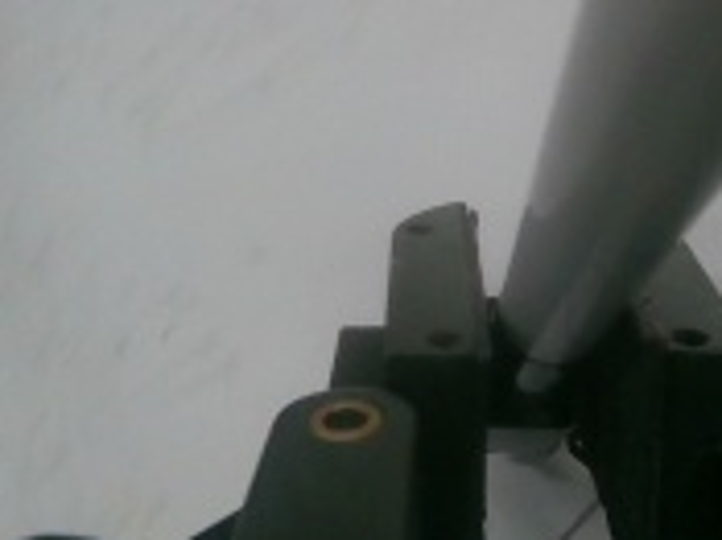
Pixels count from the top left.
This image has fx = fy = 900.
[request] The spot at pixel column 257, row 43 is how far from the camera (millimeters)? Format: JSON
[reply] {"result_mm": 185}
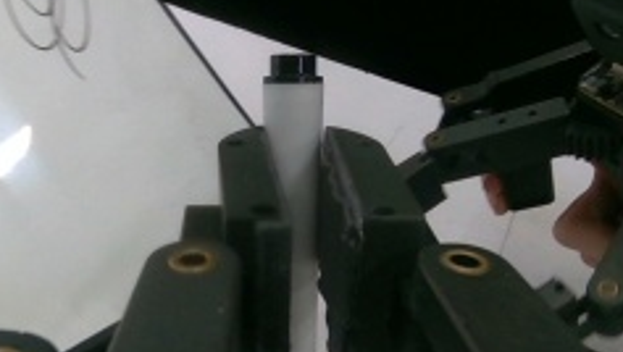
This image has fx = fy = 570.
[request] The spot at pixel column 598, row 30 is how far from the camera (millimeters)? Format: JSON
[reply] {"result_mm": 200}
